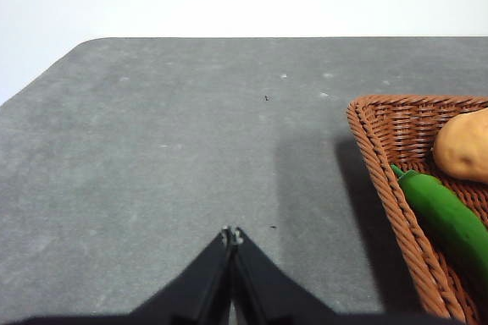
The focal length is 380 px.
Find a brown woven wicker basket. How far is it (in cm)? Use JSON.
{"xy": [396, 128], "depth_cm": 35.9}
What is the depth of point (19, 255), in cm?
28.2
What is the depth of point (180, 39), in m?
0.727
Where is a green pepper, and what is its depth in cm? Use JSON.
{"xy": [454, 226], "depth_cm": 25.2}
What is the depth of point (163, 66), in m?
0.608
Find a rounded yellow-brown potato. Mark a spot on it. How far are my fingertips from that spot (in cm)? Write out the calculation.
Where the fingertips would meet: pixel (231, 240), depth ≈ 13.3 cm
Rounded yellow-brown potato: pixel (465, 143), depth ≈ 30.5 cm
Ahead = object depth − fingertip depth = 30.5 − 13.3 = 17.2 cm
Right of the fingertips ≈ 18.5 cm
Down from the fingertips ≈ -4.2 cm
Straight-line distance = √(ahead² + right² + down²) = √(17.2² + 18.5² + (-4.2)²) = 25.6 cm
